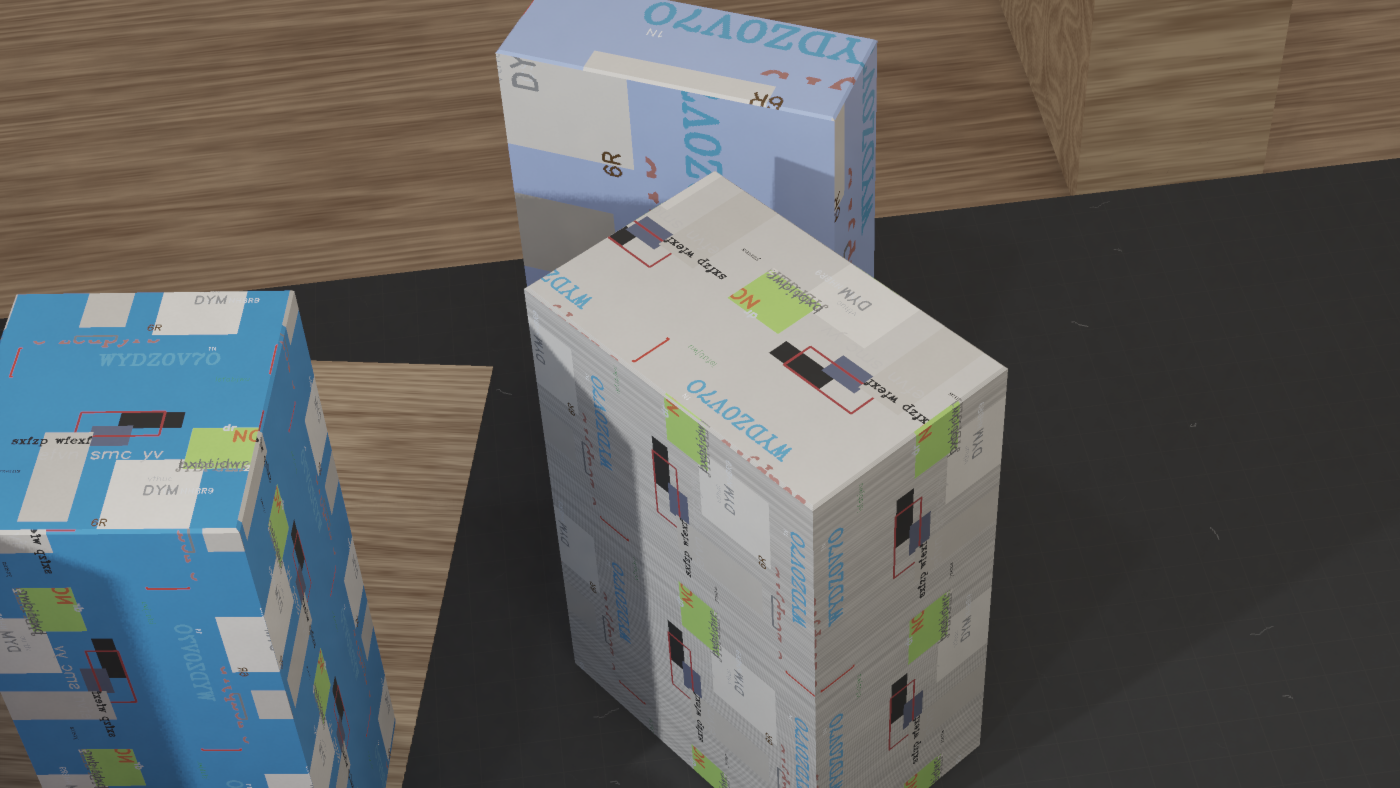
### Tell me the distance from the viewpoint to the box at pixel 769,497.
Approx. 0.530 m.

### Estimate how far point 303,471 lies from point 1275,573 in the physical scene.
Approx. 0.314 m.

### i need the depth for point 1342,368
Approx. 0.759 m.

